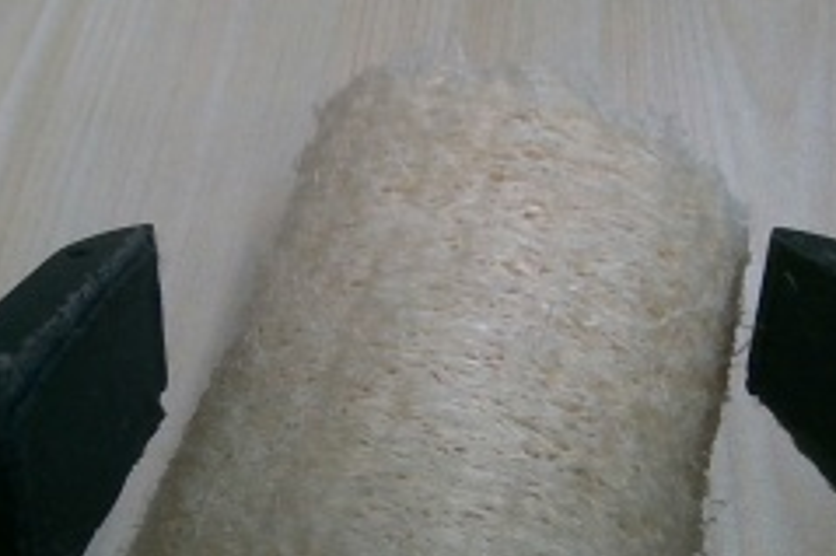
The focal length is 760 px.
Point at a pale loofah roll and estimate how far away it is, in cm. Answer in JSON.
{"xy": [435, 484], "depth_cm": 7.0}
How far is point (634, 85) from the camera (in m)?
0.161
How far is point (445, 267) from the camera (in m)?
0.080
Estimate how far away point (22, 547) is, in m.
0.066
